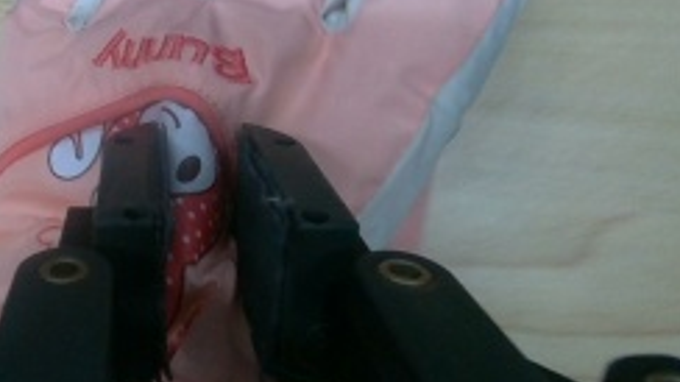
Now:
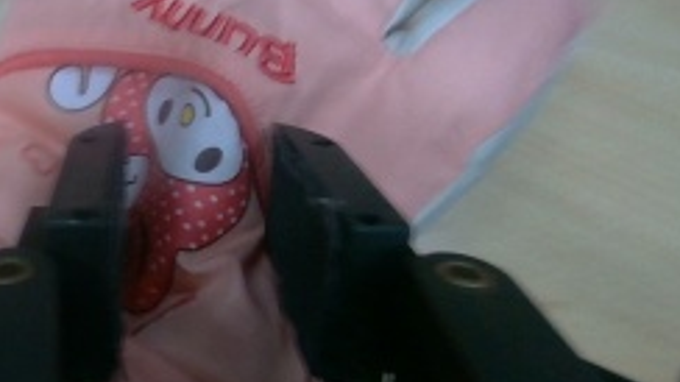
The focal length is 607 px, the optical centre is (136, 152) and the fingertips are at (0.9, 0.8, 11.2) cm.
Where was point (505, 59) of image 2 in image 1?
[446, 1]
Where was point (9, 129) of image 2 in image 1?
[24, 218]
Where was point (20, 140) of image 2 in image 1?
[35, 225]
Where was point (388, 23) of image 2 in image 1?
[324, 5]
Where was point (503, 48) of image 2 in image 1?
out of view
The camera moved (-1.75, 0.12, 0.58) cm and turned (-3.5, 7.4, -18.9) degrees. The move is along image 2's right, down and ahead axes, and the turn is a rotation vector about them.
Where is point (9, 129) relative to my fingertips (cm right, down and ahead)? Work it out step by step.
Same point in image 1: (24, 218)
Lens distortion: small
Without the rotation = (24, 218) rotated by (3.5, -7.4, 18.9) degrees = (-68, 129)
Disparity in x = -68 - 9 = -77 px
Pixels from centre = -68 - 136 = -204 px
Depth = (focal length * move right - pixels from centre * move ahead) / disparity = (607 * (-1.75) - (-204) * 0.58) / (-77) = (-1062.25 - (-118.32)) / (-77) = -943.93 / (-77) = 12.3 cm
Right of the camera = (x - centre x) * depth / focal length = (9 - 136) * 12.3 / 607 = -2.6 cm
Down from the camera = (y - centre y) * depth / focal length = (129 - 152) * 12.3 / 607 = -0.5 cm
From the fingertips = (right, down, depth) - fingertips = (-2.6, -0.5, 12.3) - (0.9, 0.8, 11.2) = (-3.5, -1.3, 1.1) cm
Between the fingers? maybe
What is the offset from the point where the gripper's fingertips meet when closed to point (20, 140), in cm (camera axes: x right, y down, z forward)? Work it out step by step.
Same point in image 1: (35, 225)
Lens distortion: small
Without the rotation = (35, 225) rotated by (3.5, -7.4, 18.9) degrees = (-59, 139)
Disparity in x = -59 - 20 = -79 px
Pixels from centre = -59 - 136 = -195 px
Depth = (focal length * move right - pixels from centre * move ahead) / disparity = (607 * (-1.75) - (-195) * 0.58) / (-79) = (-1062.25 - (-113.1)) / (-79) = -949.15 / (-79) = 12.0 cm
Right of the camera = (x - centre x) * depth / focal length = (20 - 136) * 12.0 / 607 = -2.3 cm
Down from the camera = (y - centre y) * depth / focal length = (140 - 152) * 12.0 / 607 = -0.2 cm
From the fingertips = (right, down, depth) - fingertips = (-2.3, -0.2, 12.0) - (0.9, 0.8, 11.2) = (-3.2, -1.0, 0.8) cm
Between the fingers? maybe
